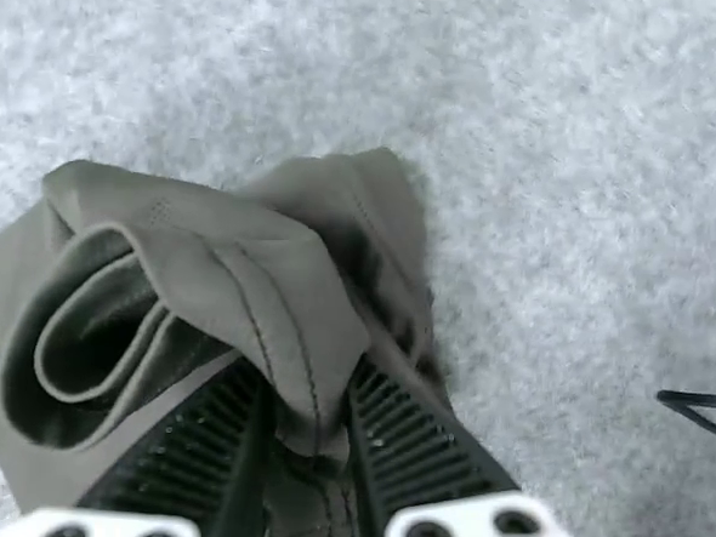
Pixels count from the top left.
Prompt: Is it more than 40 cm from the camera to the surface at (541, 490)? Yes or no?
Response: no

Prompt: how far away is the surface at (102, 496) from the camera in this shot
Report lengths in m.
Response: Its depth is about 0.079 m.

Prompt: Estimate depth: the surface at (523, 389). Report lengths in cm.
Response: Depth: 22.3 cm.

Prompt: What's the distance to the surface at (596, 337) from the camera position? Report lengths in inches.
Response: The surface at (596, 337) sits about 8.9 in away.

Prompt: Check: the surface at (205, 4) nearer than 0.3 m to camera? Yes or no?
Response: yes

